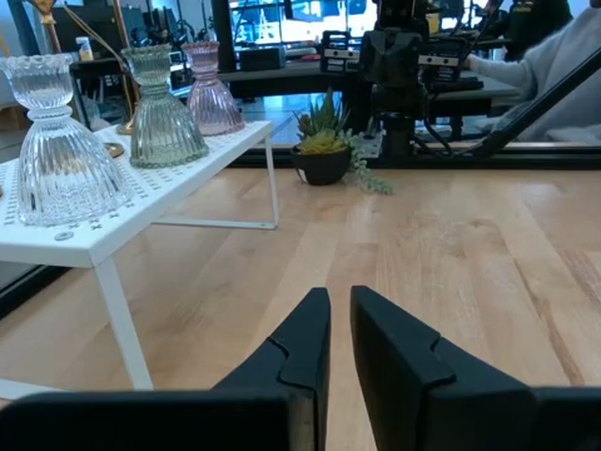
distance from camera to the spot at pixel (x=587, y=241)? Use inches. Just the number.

17.7

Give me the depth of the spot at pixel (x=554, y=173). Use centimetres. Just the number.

64.6

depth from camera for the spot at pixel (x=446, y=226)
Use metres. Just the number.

0.506

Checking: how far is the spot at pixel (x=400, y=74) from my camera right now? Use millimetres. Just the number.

507

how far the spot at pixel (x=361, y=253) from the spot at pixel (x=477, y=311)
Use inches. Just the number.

5.6

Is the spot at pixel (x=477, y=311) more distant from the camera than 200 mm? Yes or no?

yes

